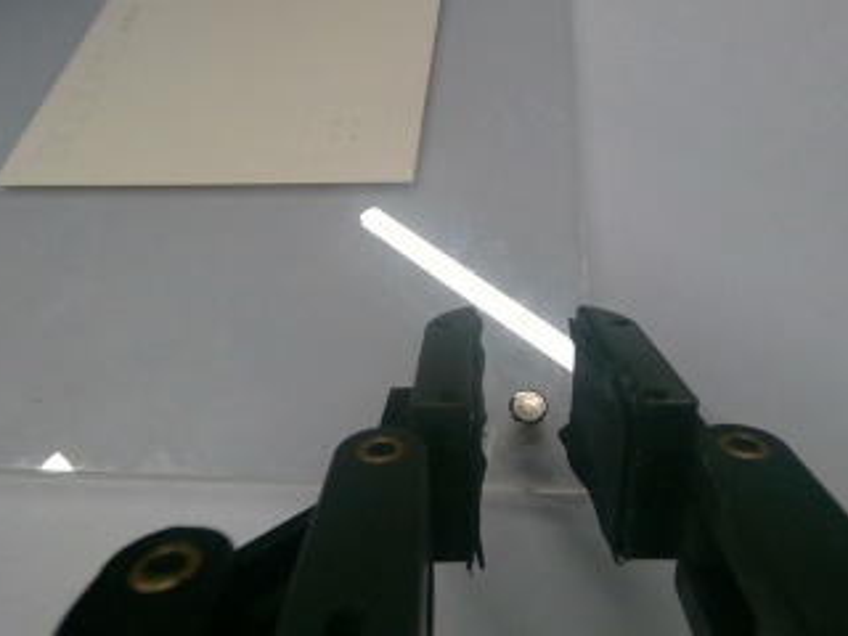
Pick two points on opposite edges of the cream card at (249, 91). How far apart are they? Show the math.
Real size ~ 13.1 cm
Opposite edges: (48, 94), (427, 90)
Size in the image = sqrt((427 - 48)**2 + (94 - 90)**2) = 379 px
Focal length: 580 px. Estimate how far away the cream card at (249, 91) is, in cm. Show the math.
Depth = focal length * real size / size in the image = 580 * 13.1 / 379 = 20.0 cm
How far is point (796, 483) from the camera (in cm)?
6.2
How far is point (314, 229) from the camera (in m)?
0.159
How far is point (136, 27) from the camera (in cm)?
21.2
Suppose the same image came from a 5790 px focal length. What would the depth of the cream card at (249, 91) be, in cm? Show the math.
Depth = focal length * real size / size in the image = 5790 * 13.1 / 379 = 200.1 cm
